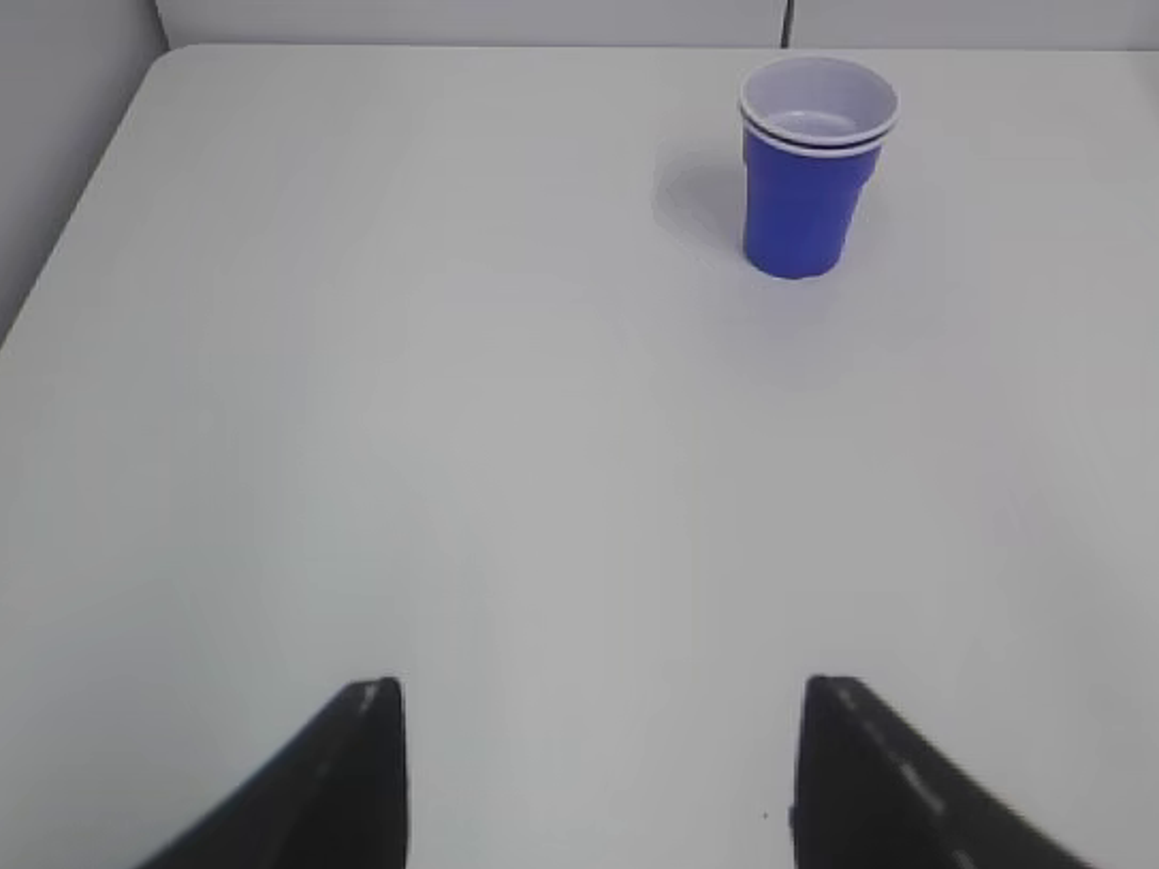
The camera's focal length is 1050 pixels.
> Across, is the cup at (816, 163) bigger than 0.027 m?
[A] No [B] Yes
[B]
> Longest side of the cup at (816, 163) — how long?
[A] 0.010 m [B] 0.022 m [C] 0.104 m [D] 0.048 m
[C]
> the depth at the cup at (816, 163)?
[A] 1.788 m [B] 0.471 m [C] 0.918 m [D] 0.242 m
[B]
